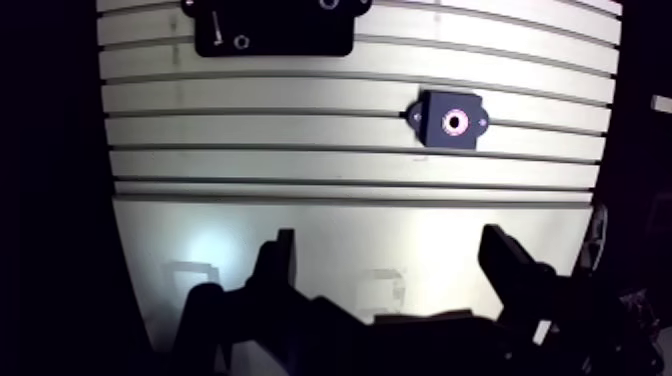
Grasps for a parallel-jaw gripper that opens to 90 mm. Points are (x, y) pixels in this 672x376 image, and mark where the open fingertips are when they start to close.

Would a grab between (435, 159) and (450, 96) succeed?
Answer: No

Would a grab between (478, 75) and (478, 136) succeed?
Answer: No

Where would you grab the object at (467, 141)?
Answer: [[444, 149], [452, 85]]

